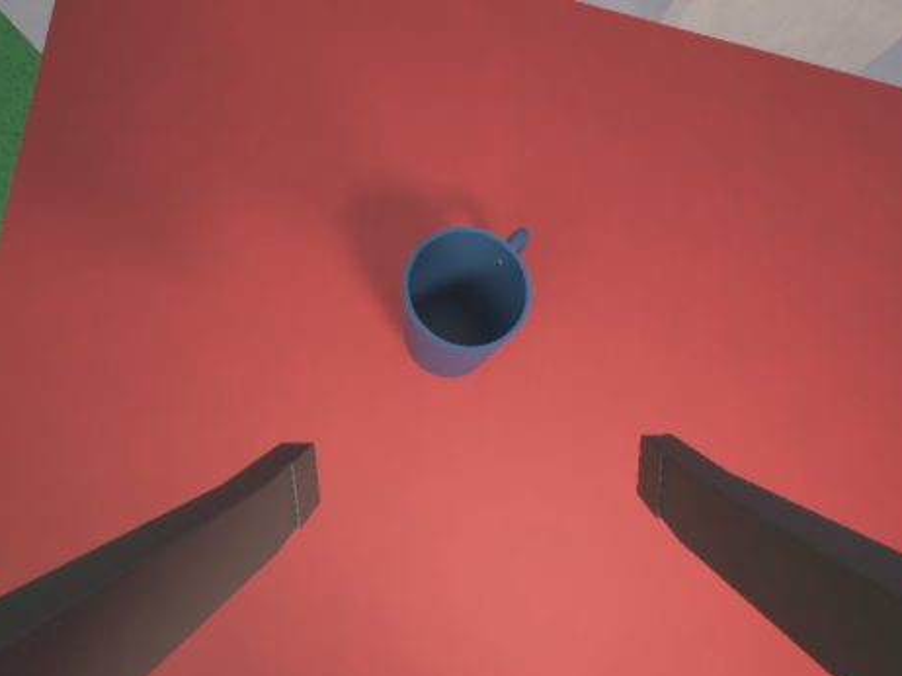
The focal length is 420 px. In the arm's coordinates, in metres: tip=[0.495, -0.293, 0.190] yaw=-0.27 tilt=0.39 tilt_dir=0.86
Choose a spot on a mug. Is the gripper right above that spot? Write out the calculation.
Mug: at (463, 297)
Where the gripper would land: (433, 447)
Offset right in the picture ~ 0.024 m
Offset up in the picture ~ 0.119 m
Picture right, in the arm's axes = (cos(yaw), sin(yaw)) = (cos(-0.27), sin(-0.27)) = (0.964, -0.267)
Picture up, in the arm's axes = (-sin(yaw), cos(yaw)) = (0.267, 0.964)
Move = offset right * picture right + offset up * picture up = 0.024 * (0.964, -0.267) + 0.119 * (0.267, 0.964) = (0.055, 0.108) m
Goal = tip + move = (0.495, -0.293) + (0.055, 0.108) = (0.550, -0.185) m
Distance to move = sqrt(0.055**2 + 0.108**2) = 0.121 m
Lined up (within 0.02 m)? 0.121 >= 0.02, so no
